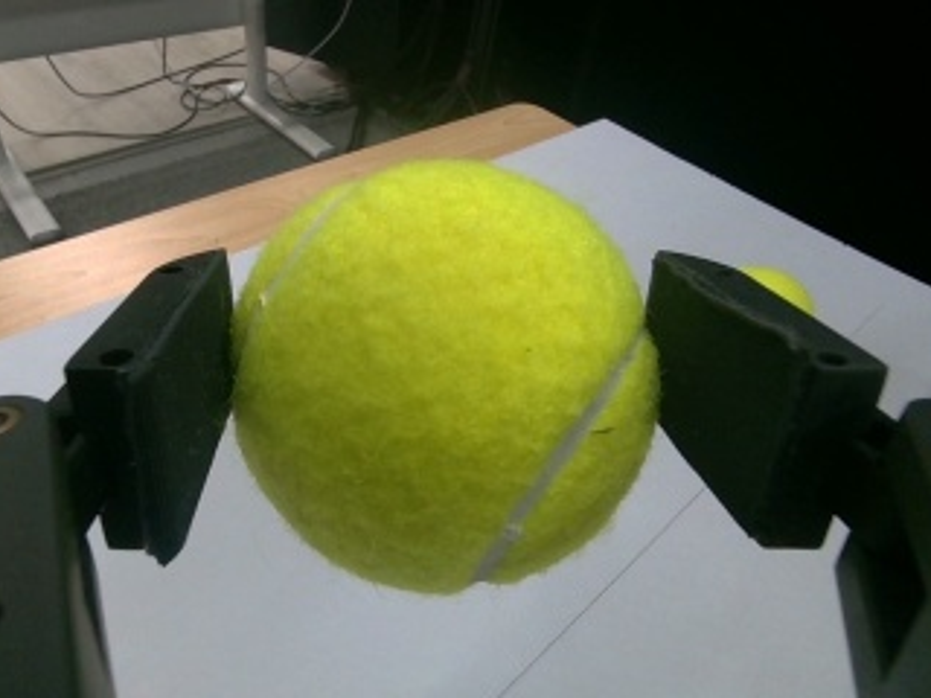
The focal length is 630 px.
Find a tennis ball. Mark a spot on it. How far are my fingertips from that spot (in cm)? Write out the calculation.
Where the fingertips would meet: pixel (426, 321), depth ≈ 10.8 cm
Tennis ball: pixel (443, 350), depth ≈ 8.6 cm
Forward = object depth − fingertip depth = 8.6 − 10.8 = -2.2 cm
Right of the fingertips ≈ 0.1 cm
Down from the fingertips ≈ 0.5 cm
Distance = √(forward² + right² + down²) = √((-2.2)² + 0.1² + 0.5²) = 2.3 cm
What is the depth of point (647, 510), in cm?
31.4
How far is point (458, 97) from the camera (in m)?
1.616
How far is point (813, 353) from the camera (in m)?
0.076
